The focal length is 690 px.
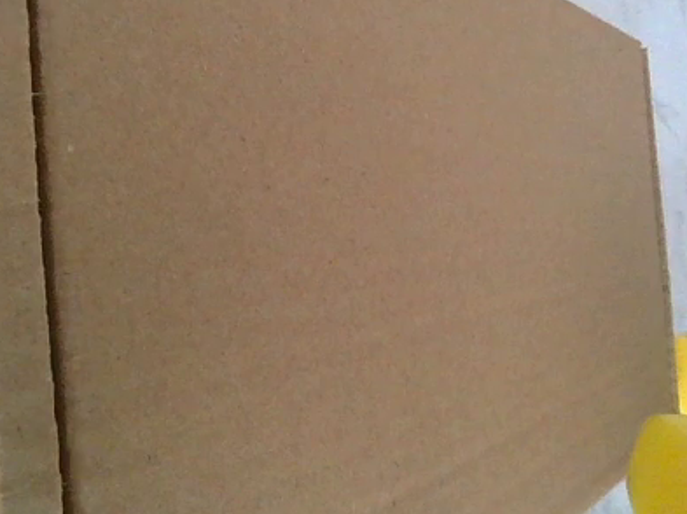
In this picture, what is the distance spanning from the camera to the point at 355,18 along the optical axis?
0.14 meters

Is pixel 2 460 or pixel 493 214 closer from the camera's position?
pixel 2 460

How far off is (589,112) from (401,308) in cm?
13.6

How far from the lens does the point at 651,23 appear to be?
0.50 metres

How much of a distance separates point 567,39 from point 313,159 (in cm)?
14.3

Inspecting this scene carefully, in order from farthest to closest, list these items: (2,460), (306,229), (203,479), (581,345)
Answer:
1. (581,345)
2. (306,229)
3. (203,479)
4. (2,460)

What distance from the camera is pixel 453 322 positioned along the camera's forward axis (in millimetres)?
167

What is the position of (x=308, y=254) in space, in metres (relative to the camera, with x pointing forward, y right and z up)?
(0.128, -0.007, 0.001)

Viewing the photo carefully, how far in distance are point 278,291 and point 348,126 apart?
0.04 meters

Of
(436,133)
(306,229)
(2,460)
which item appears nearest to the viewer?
(2,460)

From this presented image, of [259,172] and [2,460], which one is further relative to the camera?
[259,172]

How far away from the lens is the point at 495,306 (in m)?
0.18

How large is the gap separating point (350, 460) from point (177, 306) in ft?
0.17

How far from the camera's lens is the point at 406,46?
0.16 m

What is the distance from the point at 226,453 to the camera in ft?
0.36

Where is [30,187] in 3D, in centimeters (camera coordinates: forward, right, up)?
(8.5, -4.0, 0.9)

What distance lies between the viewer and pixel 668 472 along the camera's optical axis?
0.299ft

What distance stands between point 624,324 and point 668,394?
0.165 ft

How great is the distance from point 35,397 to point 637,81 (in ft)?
0.90

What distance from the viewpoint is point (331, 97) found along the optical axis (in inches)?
5.33

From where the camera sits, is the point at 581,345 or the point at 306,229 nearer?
the point at 306,229

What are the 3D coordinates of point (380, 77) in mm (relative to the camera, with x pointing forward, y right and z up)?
(149, 8, 39)

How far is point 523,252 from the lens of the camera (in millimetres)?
198
